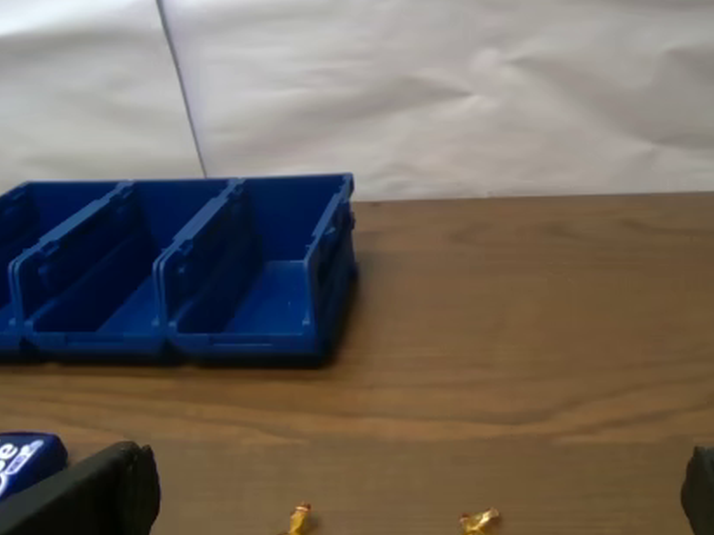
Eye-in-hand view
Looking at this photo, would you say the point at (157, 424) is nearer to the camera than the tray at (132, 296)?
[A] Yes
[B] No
[A]

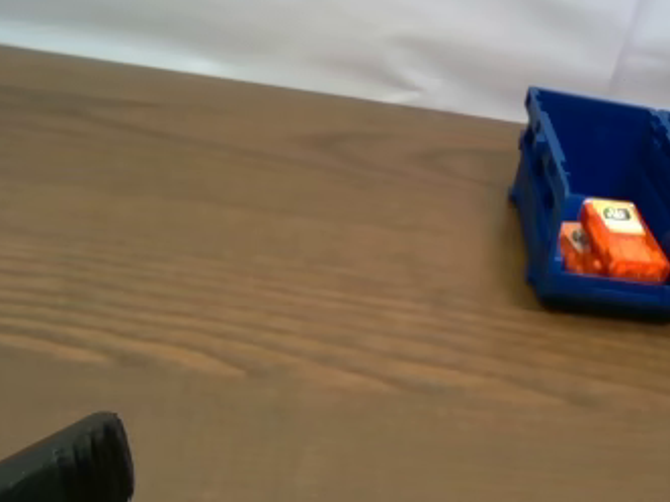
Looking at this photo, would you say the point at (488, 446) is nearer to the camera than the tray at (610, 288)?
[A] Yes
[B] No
[A]

